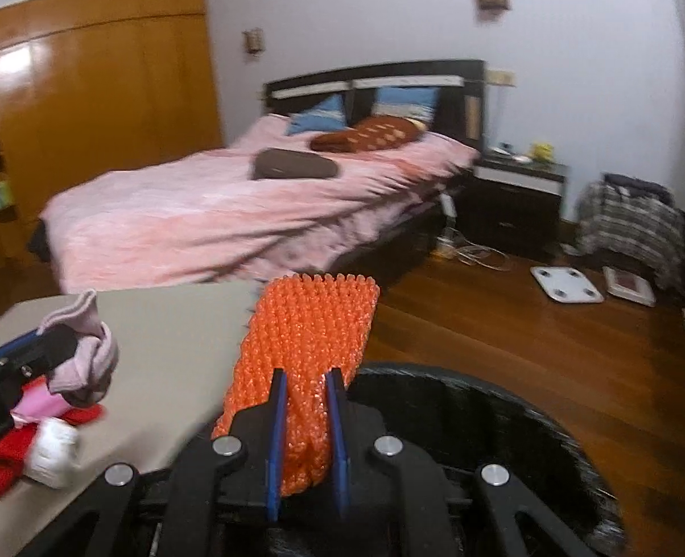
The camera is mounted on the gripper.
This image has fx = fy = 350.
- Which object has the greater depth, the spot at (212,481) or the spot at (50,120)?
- The spot at (50,120) sits farther back.
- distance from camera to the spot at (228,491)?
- The camera is 6.2 centimeters from the spot at (228,491).
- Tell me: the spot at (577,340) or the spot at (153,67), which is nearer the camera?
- The spot at (577,340), I think.
